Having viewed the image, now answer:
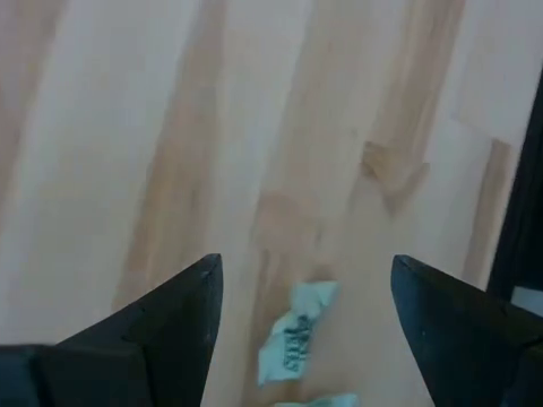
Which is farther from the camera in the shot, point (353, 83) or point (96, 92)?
point (353, 83)

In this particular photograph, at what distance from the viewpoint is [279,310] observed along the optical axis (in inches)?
6.54

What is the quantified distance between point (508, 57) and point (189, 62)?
17.0cm

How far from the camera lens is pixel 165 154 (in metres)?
0.15

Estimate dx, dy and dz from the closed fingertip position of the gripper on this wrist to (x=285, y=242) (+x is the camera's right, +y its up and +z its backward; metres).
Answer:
(-0.005, 0.003, -0.055)

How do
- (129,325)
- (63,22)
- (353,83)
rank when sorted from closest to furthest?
1. (129,325)
2. (63,22)
3. (353,83)

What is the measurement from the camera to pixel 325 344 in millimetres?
174

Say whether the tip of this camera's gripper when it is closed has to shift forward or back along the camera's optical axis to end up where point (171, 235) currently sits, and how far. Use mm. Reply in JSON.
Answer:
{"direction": "forward", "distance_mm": 40}

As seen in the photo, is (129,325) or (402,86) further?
(402,86)

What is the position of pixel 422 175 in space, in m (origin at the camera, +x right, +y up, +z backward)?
(0.076, 0.014, -0.184)

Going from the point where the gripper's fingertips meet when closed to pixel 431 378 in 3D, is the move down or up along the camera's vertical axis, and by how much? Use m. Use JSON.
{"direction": "down", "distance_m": 0.021}

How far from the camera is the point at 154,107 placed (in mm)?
144

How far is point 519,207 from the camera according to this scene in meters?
0.20

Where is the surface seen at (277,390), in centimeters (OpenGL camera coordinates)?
(0.3, -8.7, -16.8)

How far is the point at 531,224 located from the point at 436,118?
90 millimetres

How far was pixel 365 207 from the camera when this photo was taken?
17.6 cm

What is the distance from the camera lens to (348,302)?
0.18 metres

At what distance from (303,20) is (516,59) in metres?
0.13

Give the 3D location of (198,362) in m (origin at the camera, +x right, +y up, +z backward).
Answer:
(-0.017, -0.036, -0.083)

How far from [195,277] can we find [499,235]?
18.6 cm

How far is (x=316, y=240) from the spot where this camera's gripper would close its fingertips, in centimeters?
6.1

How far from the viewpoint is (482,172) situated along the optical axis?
19.6 centimetres

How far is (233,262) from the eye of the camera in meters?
0.16

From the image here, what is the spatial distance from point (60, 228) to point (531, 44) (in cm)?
25.2

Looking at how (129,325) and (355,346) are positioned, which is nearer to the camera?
(129,325)

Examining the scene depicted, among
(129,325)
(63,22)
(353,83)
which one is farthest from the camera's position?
(353,83)

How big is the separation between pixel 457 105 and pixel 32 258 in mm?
205
